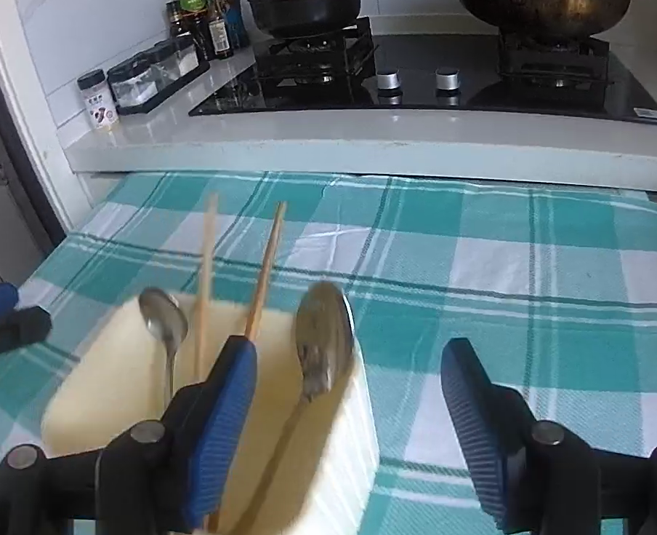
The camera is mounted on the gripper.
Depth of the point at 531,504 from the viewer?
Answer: 0.072 meters
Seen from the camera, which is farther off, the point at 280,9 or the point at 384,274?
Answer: the point at 280,9
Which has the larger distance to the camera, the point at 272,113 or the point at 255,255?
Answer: the point at 272,113
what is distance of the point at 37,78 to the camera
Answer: 0.618 meters
